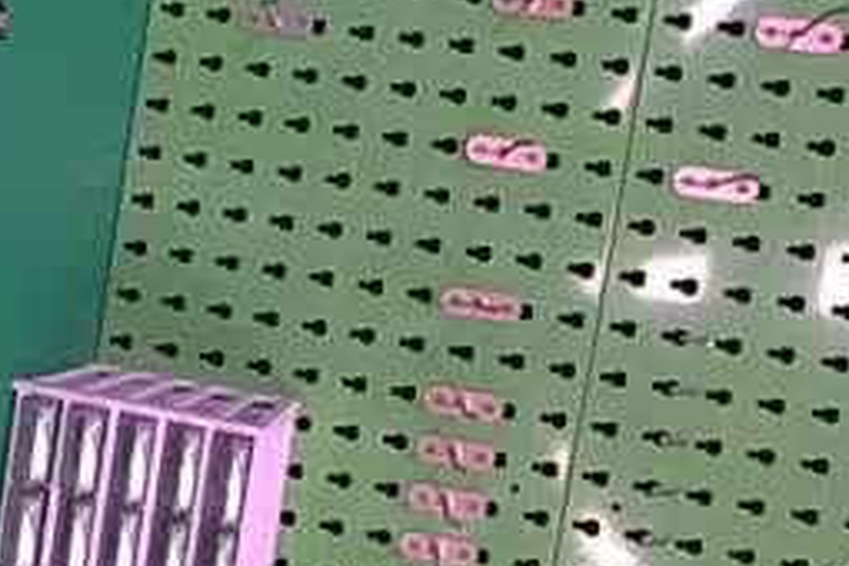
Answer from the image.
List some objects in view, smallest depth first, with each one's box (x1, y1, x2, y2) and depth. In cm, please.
- pink plastic hook plate: [756, 17, 849, 57], 67.1 cm
- pink plastic hook plate: [673, 166, 762, 203], 68.5 cm
- pink plastic hook plate: [466, 133, 546, 173], 69.8 cm
- pink plastic hook plate: [439, 286, 523, 323], 71.2 cm
- pink plastic hook plate: [416, 436, 496, 473], 71.5 cm
- pink plastic hook plate: [426, 386, 506, 423], 71.6 cm
- pink plastic hook plate: [406, 483, 489, 523], 72.0 cm
- pink plastic hook plate: [240, 0, 323, 40], 72.5 cm

